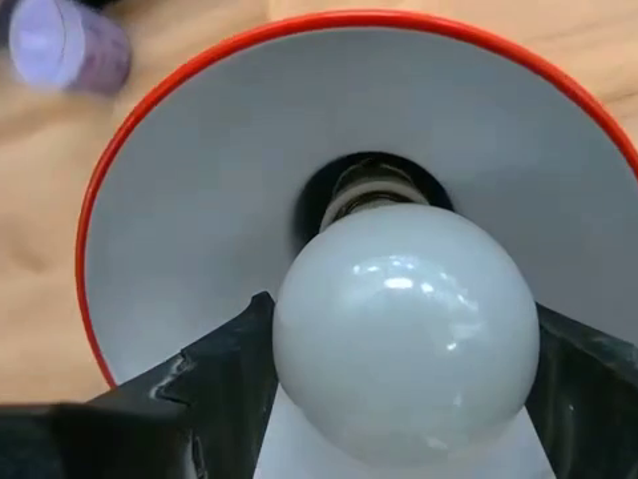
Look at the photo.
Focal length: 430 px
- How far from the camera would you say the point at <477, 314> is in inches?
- Roughly 3in
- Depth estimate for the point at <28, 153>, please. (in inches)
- Roughly 12in
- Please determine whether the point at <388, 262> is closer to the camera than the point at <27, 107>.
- Yes
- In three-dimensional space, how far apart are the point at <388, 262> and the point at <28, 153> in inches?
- Roughly 12in
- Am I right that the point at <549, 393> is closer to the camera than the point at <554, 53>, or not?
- Yes
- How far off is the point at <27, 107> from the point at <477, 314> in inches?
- Roughly 13in
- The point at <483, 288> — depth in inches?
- Roughly 3in
